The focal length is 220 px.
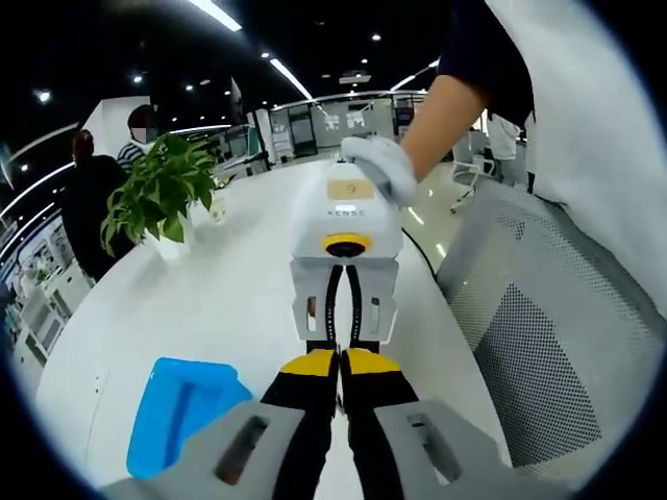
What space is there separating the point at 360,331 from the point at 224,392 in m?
0.179

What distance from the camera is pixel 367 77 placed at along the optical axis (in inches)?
163.23

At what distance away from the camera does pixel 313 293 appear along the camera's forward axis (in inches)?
6.46

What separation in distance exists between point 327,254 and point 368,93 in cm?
596.1

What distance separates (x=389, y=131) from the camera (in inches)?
195.00

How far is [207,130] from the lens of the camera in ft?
13.340

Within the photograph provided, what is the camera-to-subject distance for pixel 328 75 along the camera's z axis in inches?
154.24

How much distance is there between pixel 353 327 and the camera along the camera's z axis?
0.514 ft

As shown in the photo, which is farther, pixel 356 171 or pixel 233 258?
pixel 233 258

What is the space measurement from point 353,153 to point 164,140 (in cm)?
57.9

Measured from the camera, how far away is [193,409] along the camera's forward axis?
161mm

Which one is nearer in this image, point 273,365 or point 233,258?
point 273,365

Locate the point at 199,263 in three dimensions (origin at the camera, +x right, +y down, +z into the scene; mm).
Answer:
(-344, 32, 469)

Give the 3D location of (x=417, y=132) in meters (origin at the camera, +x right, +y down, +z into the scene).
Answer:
(0.090, -0.133, 0.211)

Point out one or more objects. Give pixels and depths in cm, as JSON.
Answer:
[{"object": "potted plant", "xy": [163, 193], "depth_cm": 36.8}]

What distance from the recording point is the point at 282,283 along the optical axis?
1.166ft

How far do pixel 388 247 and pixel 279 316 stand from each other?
215 millimetres

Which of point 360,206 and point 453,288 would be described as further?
point 453,288
